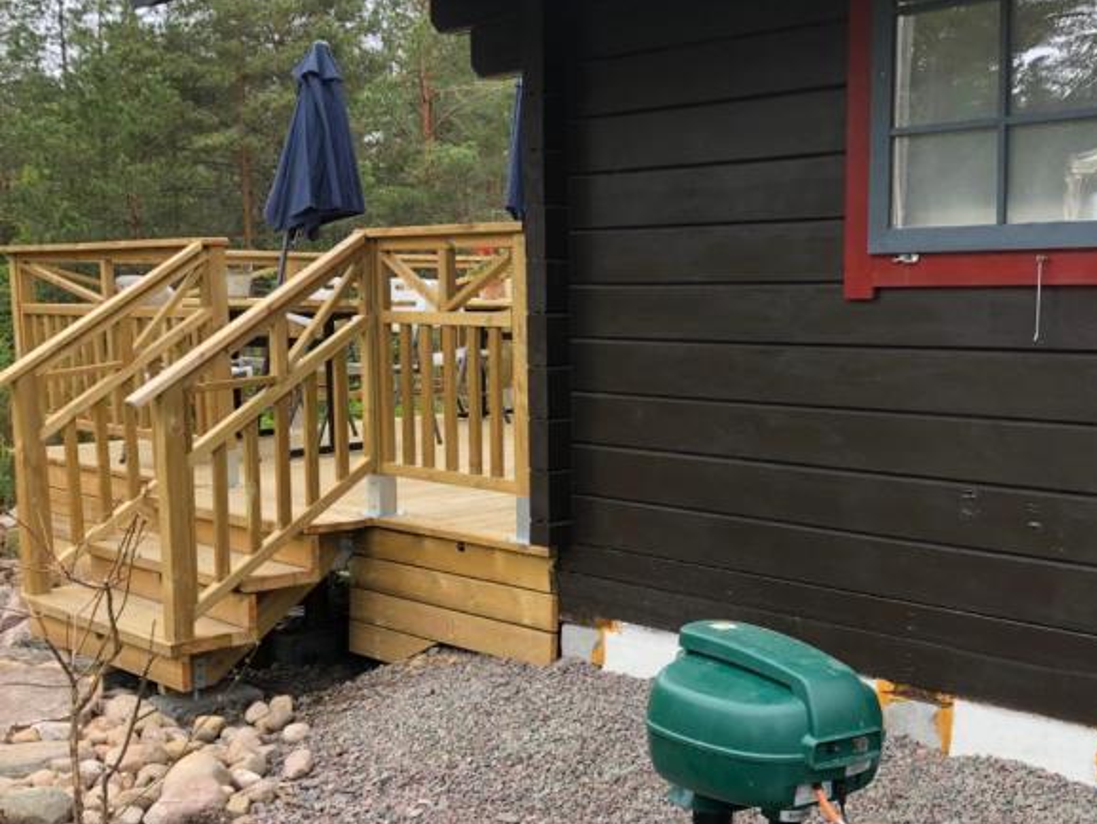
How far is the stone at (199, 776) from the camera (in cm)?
427.7
